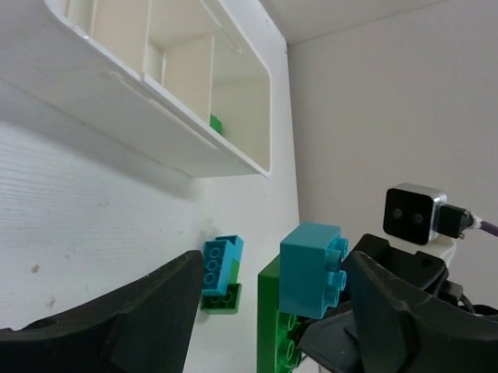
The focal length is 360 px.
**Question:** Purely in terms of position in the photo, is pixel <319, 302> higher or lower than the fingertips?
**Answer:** Lower

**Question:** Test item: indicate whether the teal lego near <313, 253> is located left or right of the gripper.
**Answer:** Right

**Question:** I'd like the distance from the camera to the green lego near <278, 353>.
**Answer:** 0.167 meters

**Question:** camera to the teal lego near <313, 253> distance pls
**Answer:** 0.144 meters

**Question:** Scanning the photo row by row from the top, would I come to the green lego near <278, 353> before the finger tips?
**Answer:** No

